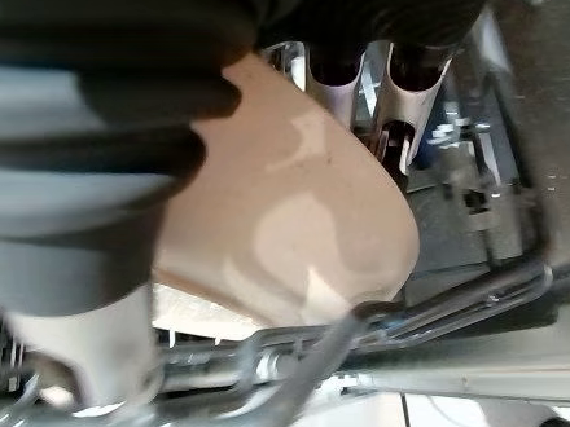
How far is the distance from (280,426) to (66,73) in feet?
0.298

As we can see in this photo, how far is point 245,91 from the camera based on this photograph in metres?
0.079

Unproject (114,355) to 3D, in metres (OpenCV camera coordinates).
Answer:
(-0.035, 0.029, 0.080)

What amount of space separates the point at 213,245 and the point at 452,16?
0.230ft

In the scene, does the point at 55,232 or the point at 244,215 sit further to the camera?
the point at 244,215

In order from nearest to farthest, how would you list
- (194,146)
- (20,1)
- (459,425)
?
(20,1) < (194,146) < (459,425)

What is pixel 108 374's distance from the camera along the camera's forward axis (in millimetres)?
84

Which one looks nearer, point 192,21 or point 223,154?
point 192,21

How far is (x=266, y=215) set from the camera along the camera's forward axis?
0.101 metres

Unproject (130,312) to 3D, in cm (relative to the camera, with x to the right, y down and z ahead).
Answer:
(-2.9, 1.8, 7.4)

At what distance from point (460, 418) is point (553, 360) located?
1.997 feet

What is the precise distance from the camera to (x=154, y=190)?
5.8cm

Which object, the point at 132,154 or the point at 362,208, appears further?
the point at 362,208

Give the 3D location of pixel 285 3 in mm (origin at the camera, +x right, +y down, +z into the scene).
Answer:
(0, -30, 65)

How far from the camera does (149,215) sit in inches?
2.46

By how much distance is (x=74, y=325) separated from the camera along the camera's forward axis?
0.233ft

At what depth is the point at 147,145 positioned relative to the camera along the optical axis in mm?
56

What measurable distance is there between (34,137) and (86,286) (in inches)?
1.02

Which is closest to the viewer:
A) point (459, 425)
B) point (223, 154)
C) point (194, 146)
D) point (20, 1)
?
point (20, 1)

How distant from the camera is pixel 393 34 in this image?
9.1cm

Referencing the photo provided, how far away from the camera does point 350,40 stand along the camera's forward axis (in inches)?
3.65

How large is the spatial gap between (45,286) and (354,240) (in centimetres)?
7.4

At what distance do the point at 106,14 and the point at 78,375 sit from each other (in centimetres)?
7.0
